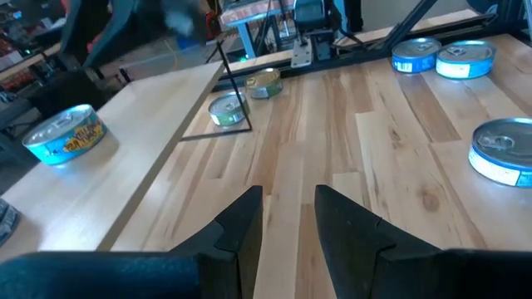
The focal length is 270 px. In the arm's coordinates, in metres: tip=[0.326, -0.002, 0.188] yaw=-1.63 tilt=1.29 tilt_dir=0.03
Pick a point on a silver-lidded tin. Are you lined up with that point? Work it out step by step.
Silver-lidded tin: pixel (501, 145)
Where the gripper would land if lowered straight down: below the picture
Offset right in the picture ≈ 0.217 m
Offset up in the picture ≈ 0.171 m
Picture right, in the arm's axes = (cos(yaw), sin(yaw)) = (cos(-1.63), sin(-1.63)) = (-0.059, -0.998)
Picture up, in the arm's axes = (-sin(yaw), cos(yaw)) = (0.998, -0.059)
Move = offset right × picture right + offset up × picture up = 0.217 × (-0.059, -0.998) + 0.171 × (0.998, -0.059) = (0.158, -0.227) m
New position = tip + move = (0.326, -0.002) + (0.158, -0.227) = (0.484, -0.229) m
Distance to move = √(0.158² + (-0.227)²) = 0.277 m
Lined up (within 0.02 m)? 0.277 ≥ 0.02, so no
